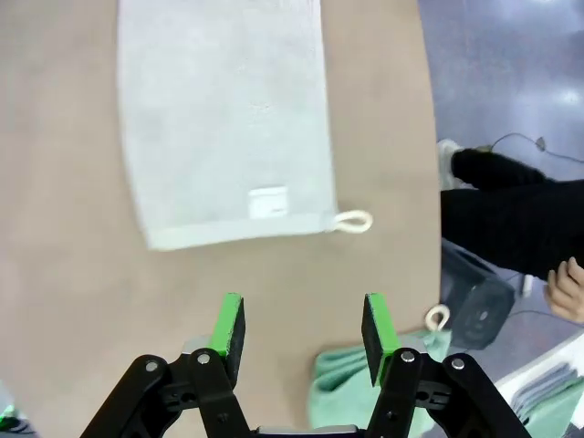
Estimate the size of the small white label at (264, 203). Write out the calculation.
Actual span ≈ 3.4 cm
Edges: (249, 203), (287, 203)
Apparent span = 287 - 249 = 38 px
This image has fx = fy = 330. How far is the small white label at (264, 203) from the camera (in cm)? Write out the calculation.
Distance from the camera = focal length × actual span / apparent span = 330 × 3.4 / 38 = 29.5 cm
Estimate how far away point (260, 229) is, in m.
0.30
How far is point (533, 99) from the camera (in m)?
1.29
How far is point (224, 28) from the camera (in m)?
0.25
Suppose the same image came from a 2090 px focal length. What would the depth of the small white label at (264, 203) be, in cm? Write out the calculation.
Distance from the camera = focal length × actual span / apparent span = 2090 × 3.4 / 38 = 187.0 cm
